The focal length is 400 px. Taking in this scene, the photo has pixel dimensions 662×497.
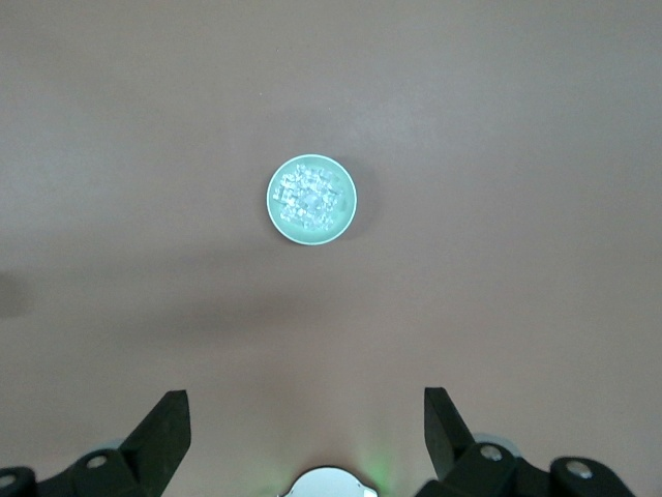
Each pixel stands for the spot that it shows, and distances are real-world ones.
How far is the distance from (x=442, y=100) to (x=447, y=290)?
0.310m

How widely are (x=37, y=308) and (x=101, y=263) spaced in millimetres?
140

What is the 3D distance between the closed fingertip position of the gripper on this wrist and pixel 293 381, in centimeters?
57.7

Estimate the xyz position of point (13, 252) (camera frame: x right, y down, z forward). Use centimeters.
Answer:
(-53.0, 0.3, 65.8)

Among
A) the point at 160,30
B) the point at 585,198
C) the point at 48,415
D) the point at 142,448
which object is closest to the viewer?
the point at 142,448

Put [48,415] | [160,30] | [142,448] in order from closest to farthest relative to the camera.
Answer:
[142,448], [160,30], [48,415]

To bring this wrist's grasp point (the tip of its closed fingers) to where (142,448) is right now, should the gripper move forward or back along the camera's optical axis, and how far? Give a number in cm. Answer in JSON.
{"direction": "back", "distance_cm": 5.0}

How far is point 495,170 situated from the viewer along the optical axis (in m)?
0.649

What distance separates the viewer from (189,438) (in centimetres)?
15.0

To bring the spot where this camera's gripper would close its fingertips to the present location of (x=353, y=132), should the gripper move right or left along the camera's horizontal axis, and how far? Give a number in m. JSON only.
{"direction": "right", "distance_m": 0.042}

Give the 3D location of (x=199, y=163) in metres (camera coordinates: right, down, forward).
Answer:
(-0.214, -0.139, 0.638)

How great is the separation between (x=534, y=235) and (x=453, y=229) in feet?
0.454

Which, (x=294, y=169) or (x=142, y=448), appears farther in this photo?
(x=294, y=169)

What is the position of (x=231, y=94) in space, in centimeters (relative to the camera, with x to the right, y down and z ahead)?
(-15.9, -24.2, 62.0)

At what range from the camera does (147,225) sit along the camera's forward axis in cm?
65.4

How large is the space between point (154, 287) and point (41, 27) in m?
0.426

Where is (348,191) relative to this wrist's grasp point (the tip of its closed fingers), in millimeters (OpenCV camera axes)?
(33, -150, 452)

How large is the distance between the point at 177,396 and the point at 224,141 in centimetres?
55.3

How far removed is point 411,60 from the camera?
2.019 feet

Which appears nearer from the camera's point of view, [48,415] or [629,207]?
[629,207]

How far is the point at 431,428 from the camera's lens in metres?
0.138

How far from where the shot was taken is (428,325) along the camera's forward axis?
27.41 inches

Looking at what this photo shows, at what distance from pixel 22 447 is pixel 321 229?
0.679 metres

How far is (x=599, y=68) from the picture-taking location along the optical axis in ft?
2.040

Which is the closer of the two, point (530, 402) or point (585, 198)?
point (585, 198)

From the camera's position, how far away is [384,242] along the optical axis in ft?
2.189

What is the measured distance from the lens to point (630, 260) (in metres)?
0.681
